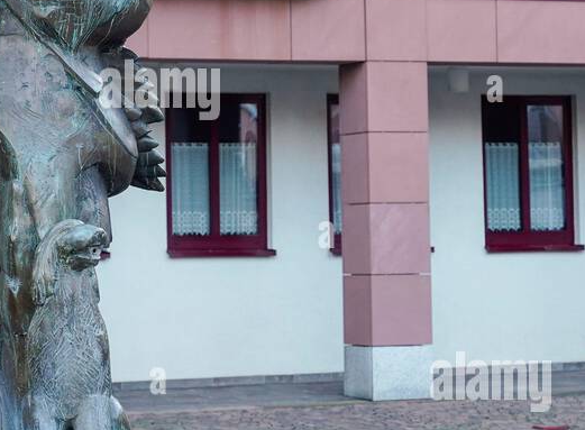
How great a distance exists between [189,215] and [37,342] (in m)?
12.3

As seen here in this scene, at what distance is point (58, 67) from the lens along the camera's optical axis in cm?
497

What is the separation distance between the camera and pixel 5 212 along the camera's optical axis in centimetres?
492

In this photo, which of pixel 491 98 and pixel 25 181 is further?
pixel 491 98

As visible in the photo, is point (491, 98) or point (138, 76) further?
point (491, 98)

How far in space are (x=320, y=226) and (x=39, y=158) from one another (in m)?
12.6

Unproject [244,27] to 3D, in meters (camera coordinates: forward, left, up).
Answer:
(15.13, 0.42, 1.64)

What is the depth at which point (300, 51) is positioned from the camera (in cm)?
1534

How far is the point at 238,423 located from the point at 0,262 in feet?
30.5

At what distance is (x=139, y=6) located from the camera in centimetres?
510

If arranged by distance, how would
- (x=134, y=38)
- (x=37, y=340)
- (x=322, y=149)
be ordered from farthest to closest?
1. (x=322, y=149)
2. (x=134, y=38)
3. (x=37, y=340)

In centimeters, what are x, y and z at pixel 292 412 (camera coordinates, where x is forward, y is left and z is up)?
(1495, 0, -169)

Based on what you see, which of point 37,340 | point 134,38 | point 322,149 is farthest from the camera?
point 322,149

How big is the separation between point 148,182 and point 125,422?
2.78 feet

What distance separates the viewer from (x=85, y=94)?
5.01 m

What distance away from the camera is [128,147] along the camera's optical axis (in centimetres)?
513

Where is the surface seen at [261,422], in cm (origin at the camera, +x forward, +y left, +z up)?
(1419, 26, -169)

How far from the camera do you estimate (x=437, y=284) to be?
702 inches

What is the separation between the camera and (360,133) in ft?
51.4

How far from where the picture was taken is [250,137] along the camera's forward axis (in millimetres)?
17471

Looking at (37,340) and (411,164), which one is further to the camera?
(411,164)

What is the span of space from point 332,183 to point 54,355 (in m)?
12.9

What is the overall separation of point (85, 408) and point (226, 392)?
1170cm
